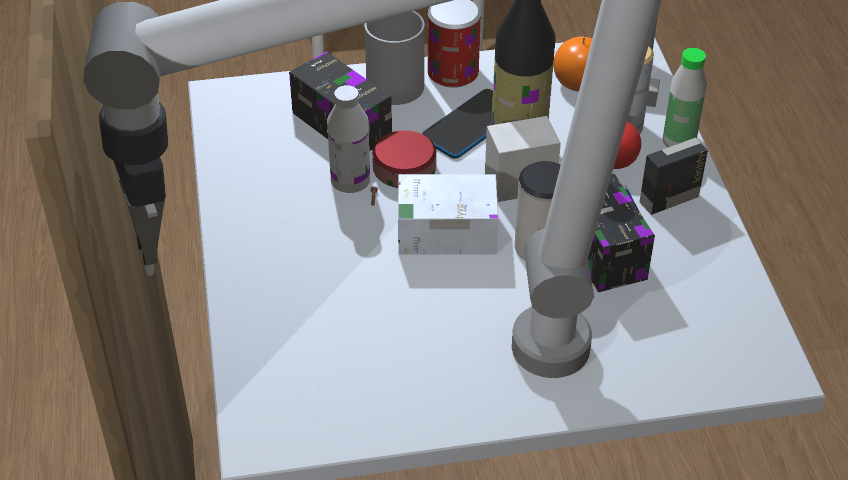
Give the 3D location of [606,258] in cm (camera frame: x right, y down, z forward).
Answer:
(21.8, 2.2, 167.9)

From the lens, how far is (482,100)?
1967 millimetres

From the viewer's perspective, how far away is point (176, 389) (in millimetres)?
2315

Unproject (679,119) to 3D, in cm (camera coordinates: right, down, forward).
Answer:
(34.0, -16.0, 186.7)

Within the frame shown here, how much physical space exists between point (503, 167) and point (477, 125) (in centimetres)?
15.6

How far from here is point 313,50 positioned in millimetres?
3298

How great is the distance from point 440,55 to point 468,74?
53 mm

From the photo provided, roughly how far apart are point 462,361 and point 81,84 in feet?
1.773

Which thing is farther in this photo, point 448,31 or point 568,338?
point 448,31

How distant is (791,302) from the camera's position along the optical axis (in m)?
2.849

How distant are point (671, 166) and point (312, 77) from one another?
49.7 centimetres

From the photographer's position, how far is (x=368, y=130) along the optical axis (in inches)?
70.89

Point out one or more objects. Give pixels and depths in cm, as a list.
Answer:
- mug [396, 58]: 191.5 cm
- box [673, 176]: 178.4 cm

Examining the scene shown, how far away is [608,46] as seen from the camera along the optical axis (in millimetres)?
1314

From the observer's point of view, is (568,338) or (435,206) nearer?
(568,338)

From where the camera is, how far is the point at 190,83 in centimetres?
200.6

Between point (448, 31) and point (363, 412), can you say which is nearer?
point (363, 412)

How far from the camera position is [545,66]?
178.0cm
